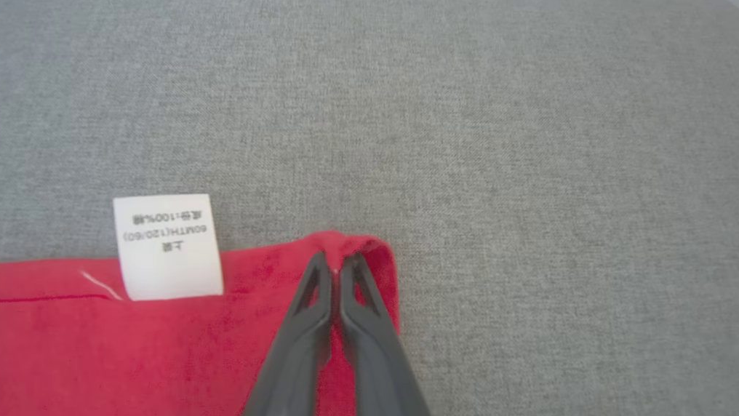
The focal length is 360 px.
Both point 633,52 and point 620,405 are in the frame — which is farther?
point 633,52

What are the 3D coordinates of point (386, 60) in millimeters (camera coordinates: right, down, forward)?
(7, -61, 152)

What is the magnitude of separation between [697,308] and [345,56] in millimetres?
161

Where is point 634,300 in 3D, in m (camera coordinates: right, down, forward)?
(0.091, 0.032, 0.124)

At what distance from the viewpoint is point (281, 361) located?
6.5 cm

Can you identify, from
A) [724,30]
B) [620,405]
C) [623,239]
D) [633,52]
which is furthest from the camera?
[724,30]

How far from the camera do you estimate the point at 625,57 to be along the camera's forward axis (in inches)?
6.73

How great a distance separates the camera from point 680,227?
13.8cm

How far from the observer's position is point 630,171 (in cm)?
14.5

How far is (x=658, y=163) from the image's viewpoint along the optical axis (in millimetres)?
149

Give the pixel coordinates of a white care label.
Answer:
[167, 246]

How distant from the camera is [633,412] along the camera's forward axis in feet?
0.36

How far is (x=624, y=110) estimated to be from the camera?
15.8cm

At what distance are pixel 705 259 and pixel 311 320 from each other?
0.15m

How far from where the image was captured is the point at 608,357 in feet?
0.38

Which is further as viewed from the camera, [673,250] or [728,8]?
[728,8]

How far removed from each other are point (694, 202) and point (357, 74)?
14.3 cm

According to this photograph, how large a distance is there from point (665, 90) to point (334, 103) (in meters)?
0.15
